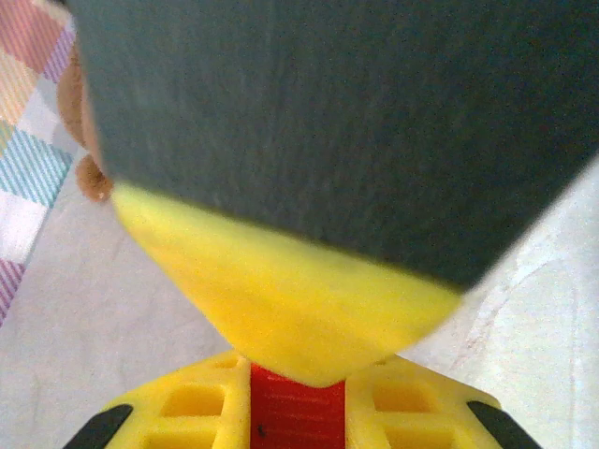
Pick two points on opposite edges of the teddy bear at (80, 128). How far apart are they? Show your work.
Real span: about 15.7 cm
Endpoints: (65, 69), (99, 201)
Span in pixels = sqrt((99 - 65)^2 + (201 - 69)^2) = 136 px
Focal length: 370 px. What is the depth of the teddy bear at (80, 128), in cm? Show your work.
Distance from the camera = focal length * real span / span in pixels = 370 * 15.7 / 136 = 42.7 cm
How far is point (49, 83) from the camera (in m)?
0.54
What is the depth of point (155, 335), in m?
0.35
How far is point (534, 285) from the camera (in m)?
0.22
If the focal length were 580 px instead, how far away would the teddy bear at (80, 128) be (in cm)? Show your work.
Distance from the camera = focal length * real span / span in pixels = 580 * 15.7 / 136 = 67.0 cm
